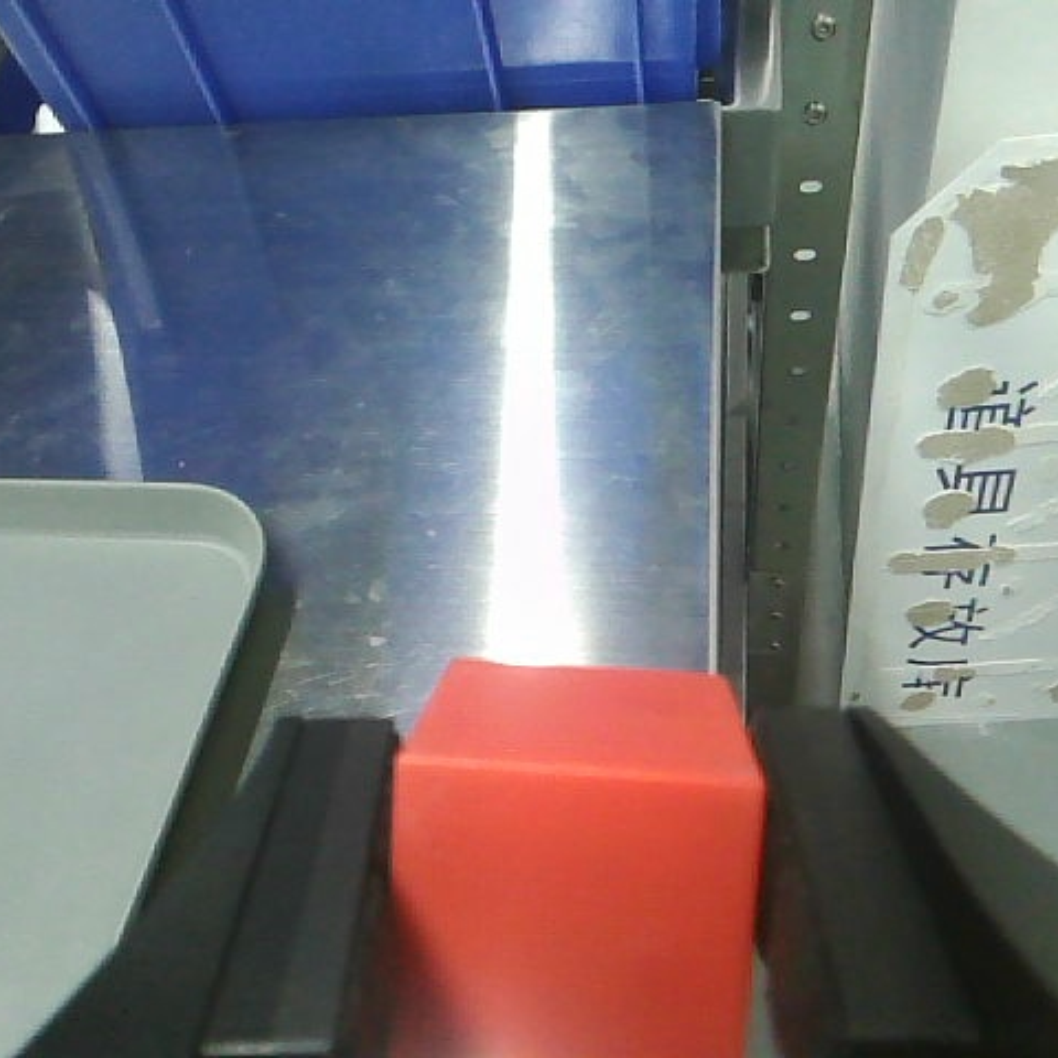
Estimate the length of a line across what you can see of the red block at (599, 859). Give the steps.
True size ≈ 3.3 cm
Edges: (393, 859), (759, 859)
Size in pixels = 759 − 393 = 366 px
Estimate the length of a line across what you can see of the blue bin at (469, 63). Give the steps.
True size ≈ 32.3 cm
Edges: (20, 63), (713, 63)
Size in pixels = 713 − 20 = 693 px
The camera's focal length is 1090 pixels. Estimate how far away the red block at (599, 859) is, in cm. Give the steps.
Distance = focal length × true size ÷ size in pixels = 1090 × 3.3 ÷ 366 = 9.8 cm
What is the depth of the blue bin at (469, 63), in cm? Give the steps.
Distance = focal length × true size ÷ size in pixels = 1090 × 32.3 ÷ 693 = 50.8 cm
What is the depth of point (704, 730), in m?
0.108
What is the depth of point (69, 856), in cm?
27.8
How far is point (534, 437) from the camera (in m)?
0.364
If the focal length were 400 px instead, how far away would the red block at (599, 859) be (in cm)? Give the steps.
Distance = focal length × true size ÷ size in pixels = 400 × 3.3 ÷ 366 = 3.6 cm
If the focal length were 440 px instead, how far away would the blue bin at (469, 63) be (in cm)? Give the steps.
Distance = focal length × true size ÷ size in pixels = 440 × 32.3 ÷ 693 = 20.5 cm
